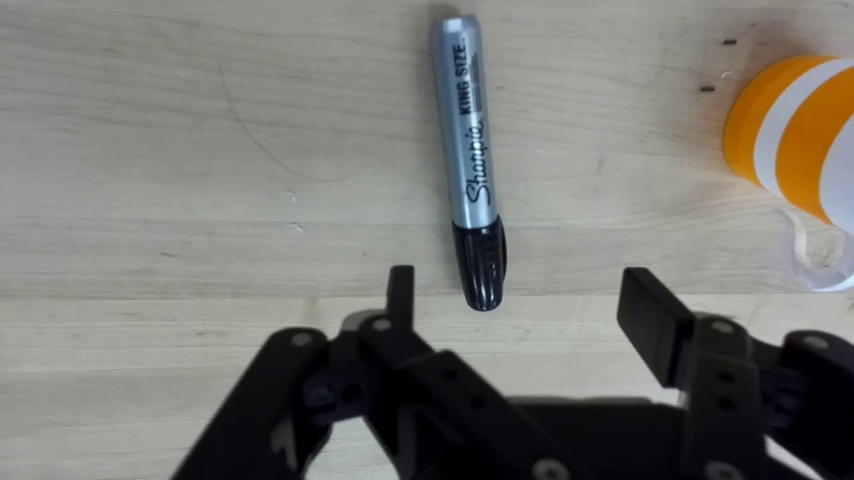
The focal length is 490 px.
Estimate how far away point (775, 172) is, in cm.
21.6
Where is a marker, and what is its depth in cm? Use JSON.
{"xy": [467, 141], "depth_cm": 20.9}
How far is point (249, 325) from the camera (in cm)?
25.3
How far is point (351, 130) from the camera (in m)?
0.217
